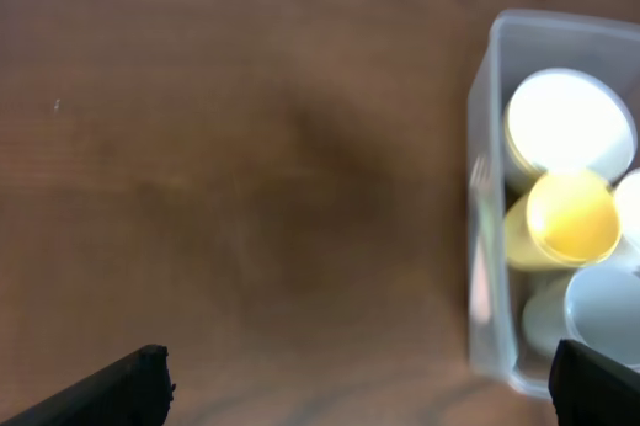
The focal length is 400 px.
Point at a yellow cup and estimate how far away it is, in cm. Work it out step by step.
Pixel: (561, 219)
Edge pixels: (558, 173), (565, 266)
Apparent span = sqrt((565 - 558)^2 + (266 - 173)^2) = 93 px
Physical span ≈ 7.4 cm
Depth = focal length * physical span / apparent span = 400 * 7.4 / 93 = 31.8 cm
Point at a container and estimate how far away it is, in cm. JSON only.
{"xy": [638, 57], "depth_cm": 37.6}
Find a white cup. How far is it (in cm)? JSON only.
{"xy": [600, 308], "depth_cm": 33.2}
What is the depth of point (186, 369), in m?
0.327
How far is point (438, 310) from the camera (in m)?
0.360
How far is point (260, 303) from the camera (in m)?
0.349
